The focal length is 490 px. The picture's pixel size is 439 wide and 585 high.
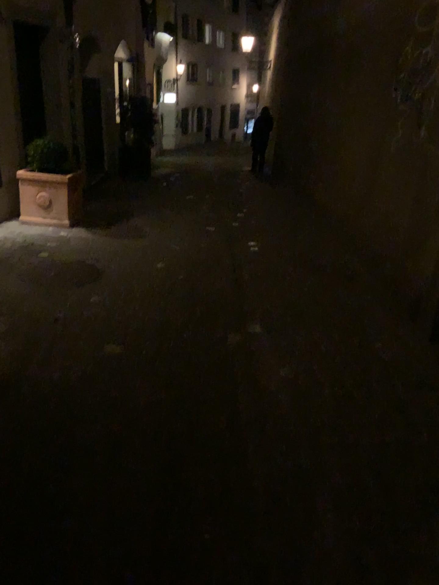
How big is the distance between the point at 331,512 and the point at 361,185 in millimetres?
3445

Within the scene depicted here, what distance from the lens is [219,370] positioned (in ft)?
8.76

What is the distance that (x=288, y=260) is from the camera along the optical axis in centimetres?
454

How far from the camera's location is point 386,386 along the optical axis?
254 cm

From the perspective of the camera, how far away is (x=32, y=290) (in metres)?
3.61

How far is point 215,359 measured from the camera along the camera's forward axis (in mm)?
2787

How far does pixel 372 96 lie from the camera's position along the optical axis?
4348 mm

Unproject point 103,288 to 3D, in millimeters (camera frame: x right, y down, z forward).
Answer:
(-881, 14, 3701)

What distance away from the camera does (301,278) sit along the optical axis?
13.4ft

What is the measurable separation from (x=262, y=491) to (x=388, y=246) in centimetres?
239

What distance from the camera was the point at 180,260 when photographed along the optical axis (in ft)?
14.6

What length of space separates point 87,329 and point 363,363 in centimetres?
167

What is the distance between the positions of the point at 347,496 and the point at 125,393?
3.70 ft

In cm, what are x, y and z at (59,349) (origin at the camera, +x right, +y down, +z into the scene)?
(-90, 36, 276)

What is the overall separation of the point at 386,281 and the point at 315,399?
1.57m

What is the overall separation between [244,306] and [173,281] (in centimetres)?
71

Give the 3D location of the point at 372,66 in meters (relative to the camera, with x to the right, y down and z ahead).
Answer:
(1.38, -1.97, 4.36)

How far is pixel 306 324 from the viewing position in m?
3.24
